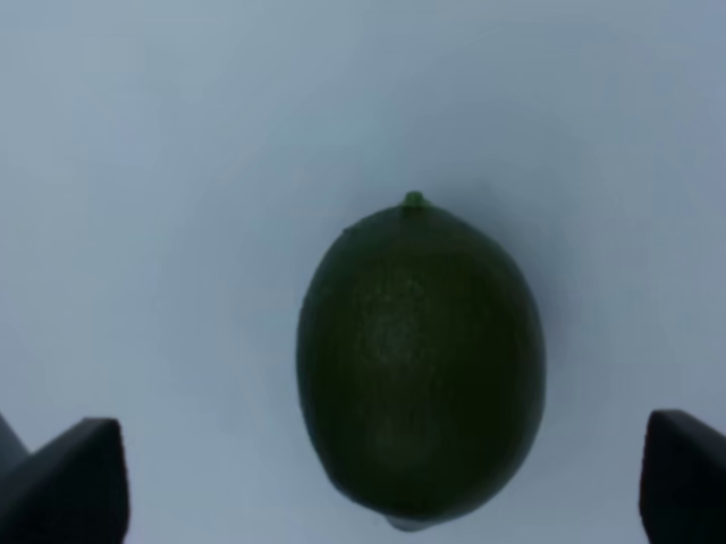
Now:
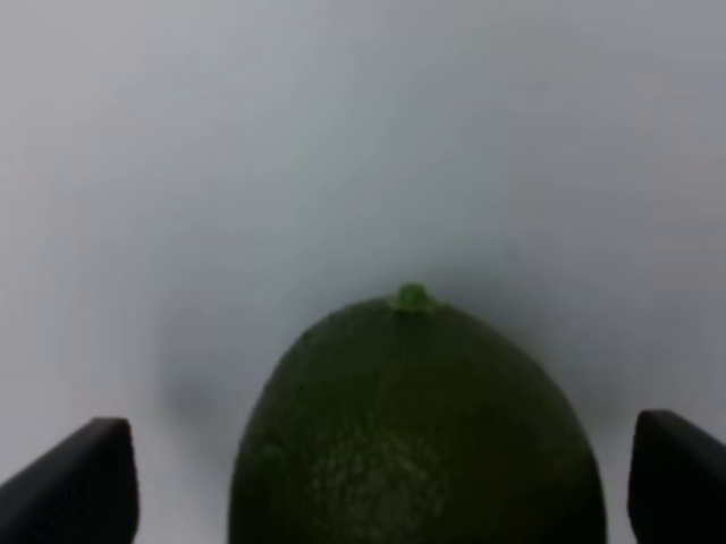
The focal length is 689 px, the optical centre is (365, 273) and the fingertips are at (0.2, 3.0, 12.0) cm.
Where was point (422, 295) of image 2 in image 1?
[421, 198]
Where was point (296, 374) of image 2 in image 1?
[340, 246]
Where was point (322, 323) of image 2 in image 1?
[356, 222]
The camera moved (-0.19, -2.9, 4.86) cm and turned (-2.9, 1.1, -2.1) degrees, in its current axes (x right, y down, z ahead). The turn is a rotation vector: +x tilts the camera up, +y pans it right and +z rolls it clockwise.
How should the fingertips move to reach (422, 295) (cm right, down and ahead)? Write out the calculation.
Match in image 1: (421, 198)
Lens distortion: small
Corrected for the turn = (421, 198) rotated by (2.9, -1.1, 2.1) degrees = (411, 165)
Shift in y = 165 - 295 = -130 px
Pixels from centre = 165 - 273 = -108 px
Depth = (focal length × move down - pixels from centre × move ahead) / shift = (689 × (-2.9) - (-108) × 4.86) / (-130) = (-1998.1 - (-524.88)) / (-130) = -1473.22 / (-130) = 11.3 cm
Right of the camera = (x - centre x) × depth / focal length = (422 - 365) × 11.3 / 689 = 0.9 cm
Down from the camera = (y - centre y) × depth / focal length = (295 - 273) × 11.3 / 689 = 0.4 cm
From the fingertips = (right, down, depth) - fingertips = (0.9, 0.4, 11.3) - (0.2, 3.0, 12.0) = (0.7, -2.6, -0.7) cm
Would closing now pinch that exact spot? no
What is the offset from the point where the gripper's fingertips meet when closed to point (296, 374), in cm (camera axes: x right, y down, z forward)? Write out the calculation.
Match in image 1: (340, 246)
Lens distortion: small
Corrected for the turn = (340, 246) rotated by (2.9, -1.1, 2.1) degrees = (328, 210)
Shift in y = 210 - 374 = -164 px
Pixels from centre = 210 - 273 = -63 px
Depth = (focal length × move down - pixels from centre × move ahead) / shift = (689 × (-2.9) - (-63) × 4.86) / (-164) = (-1998.1 - (-306.18)) / (-164) = -1691.92 / (-164) = 10.3 cm
Right of the camera = (x - centre x) × depth / focal length = (296 - 365) × 10.3 / 689 = -1.0 cm
Down from the camera = (y - centre y) × depth / focal length = (374 - 273) × 10.3 / 689 = 1.5 cm
From the fingertips = (right, down, depth) - fingertips = (-1.0, 1.5, 10.3) - (0.2, 3.0, 12.0) = (-1.2, -1.5, -1.7) cm
Would closing now pinch that exact spot? no
